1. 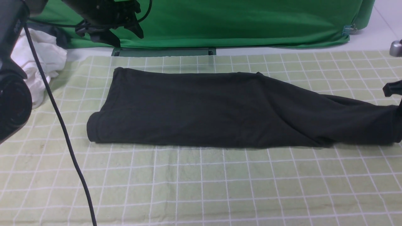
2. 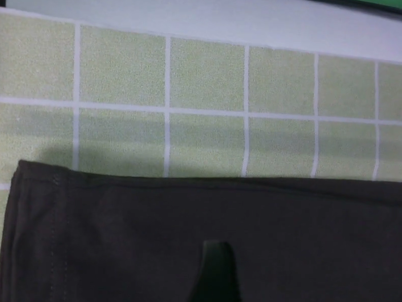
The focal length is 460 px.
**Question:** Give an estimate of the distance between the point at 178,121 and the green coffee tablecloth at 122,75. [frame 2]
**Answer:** ~3.7 centimeters

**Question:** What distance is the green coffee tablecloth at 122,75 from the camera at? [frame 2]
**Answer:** ~22.3 centimeters

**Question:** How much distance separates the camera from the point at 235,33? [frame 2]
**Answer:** ~25.4 centimeters

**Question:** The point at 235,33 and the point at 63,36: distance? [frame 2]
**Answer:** ~9.4 centimeters

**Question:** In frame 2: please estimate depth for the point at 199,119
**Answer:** ~24.1 centimeters

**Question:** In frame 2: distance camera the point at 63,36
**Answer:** ~21.0 centimeters

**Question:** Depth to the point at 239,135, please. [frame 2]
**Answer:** ~25.1 centimeters

